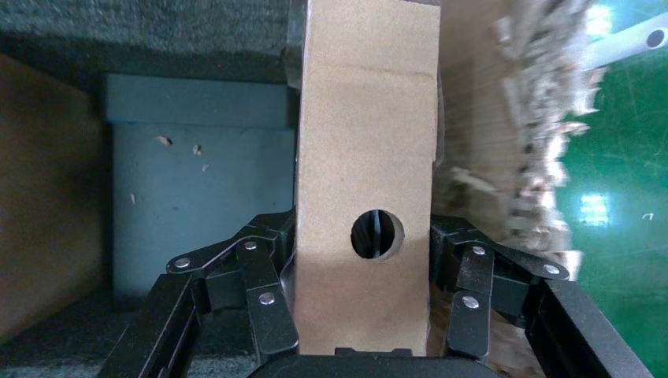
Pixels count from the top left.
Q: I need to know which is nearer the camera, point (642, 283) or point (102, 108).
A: point (102, 108)
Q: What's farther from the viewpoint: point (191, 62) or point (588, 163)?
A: point (588, 163)
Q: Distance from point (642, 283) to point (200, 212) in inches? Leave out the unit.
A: 19.8
